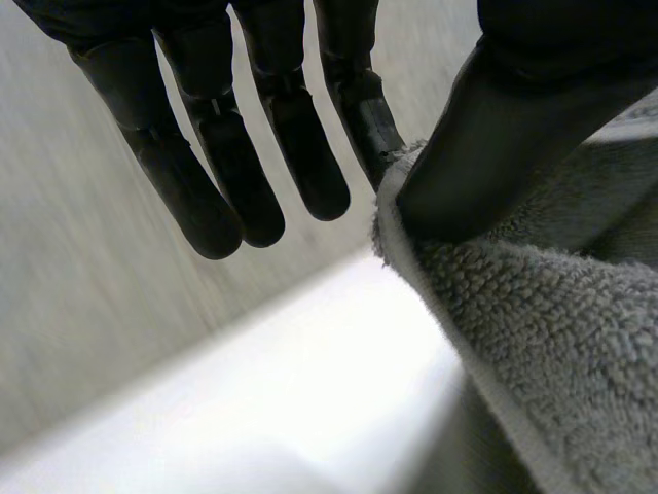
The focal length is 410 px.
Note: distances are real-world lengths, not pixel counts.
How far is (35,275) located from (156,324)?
15.6cm

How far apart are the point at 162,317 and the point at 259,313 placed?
14.5 centimetres

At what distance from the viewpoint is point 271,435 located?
340mm

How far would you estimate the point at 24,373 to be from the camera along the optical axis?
18.52 inches

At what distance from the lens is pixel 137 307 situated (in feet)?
1.782

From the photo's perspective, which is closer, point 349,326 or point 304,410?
point 304,410

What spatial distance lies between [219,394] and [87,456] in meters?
0.141

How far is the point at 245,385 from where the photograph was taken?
43.8 centimetres

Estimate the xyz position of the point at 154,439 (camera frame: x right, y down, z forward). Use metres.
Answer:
(-0.173, 0.187, 0.396)

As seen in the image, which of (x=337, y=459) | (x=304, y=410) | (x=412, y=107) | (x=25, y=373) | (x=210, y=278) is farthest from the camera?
(x=412, y=107)

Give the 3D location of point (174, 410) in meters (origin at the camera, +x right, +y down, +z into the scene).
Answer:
(-0.170, 0.174, 0.437)

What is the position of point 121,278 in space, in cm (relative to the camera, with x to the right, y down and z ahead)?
(-27.6, 3.7, 53.2)

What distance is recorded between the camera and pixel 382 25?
2.661 feet

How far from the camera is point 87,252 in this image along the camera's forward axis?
20.03 inches

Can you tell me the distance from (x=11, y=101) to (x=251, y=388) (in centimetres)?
42.9

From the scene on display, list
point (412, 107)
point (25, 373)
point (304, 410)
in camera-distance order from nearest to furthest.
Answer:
1. point (304, 410)
2. point (25, 373)
3. point (412, 107)

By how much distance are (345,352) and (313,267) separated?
29.5 centimetres

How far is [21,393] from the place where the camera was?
469 millimetres

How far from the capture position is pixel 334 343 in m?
0.460

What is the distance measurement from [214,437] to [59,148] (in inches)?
15.46

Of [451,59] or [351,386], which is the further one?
[451,59]

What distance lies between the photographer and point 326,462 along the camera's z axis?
0.290 m

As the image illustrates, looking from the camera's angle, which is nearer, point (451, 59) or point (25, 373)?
point (25, 373)
